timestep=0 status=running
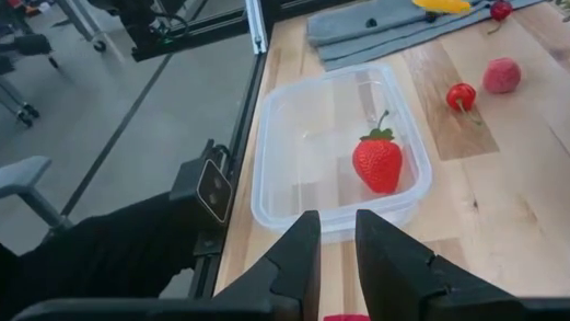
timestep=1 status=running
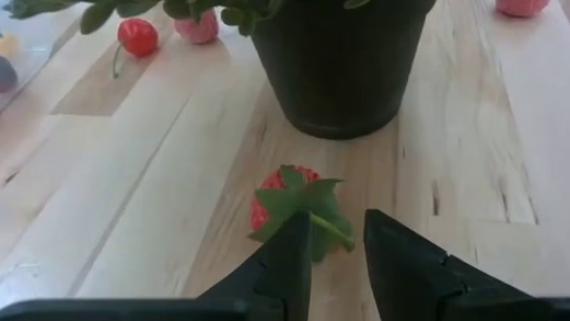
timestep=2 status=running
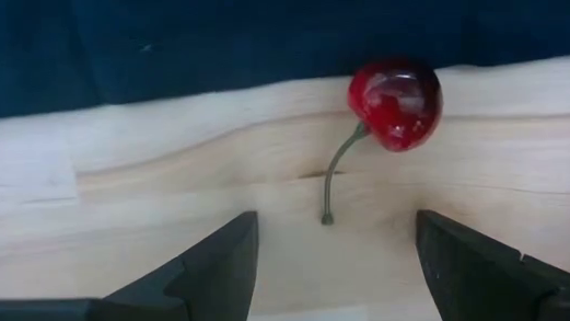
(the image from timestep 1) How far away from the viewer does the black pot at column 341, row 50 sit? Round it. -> 5 inches
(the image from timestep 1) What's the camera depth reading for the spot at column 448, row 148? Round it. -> 6 inches
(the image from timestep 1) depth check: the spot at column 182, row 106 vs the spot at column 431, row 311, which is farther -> the spot at column 182, row 106
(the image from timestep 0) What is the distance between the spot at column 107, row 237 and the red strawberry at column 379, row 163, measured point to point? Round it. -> 14 inches
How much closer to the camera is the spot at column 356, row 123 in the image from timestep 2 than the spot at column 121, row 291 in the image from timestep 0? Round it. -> 12 inches
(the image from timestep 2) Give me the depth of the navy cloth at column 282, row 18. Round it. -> 4 inches
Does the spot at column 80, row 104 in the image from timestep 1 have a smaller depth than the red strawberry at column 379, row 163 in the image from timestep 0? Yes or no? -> yes
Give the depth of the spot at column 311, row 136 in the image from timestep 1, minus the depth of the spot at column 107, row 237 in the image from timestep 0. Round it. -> -11 inches
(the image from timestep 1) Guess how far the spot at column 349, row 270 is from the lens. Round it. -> 5 inches
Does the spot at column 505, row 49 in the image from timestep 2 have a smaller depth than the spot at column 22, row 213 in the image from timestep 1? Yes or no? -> yes
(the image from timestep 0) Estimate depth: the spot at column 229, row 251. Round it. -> 11 inches
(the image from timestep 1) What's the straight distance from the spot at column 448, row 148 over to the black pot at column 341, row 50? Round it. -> 3 inches
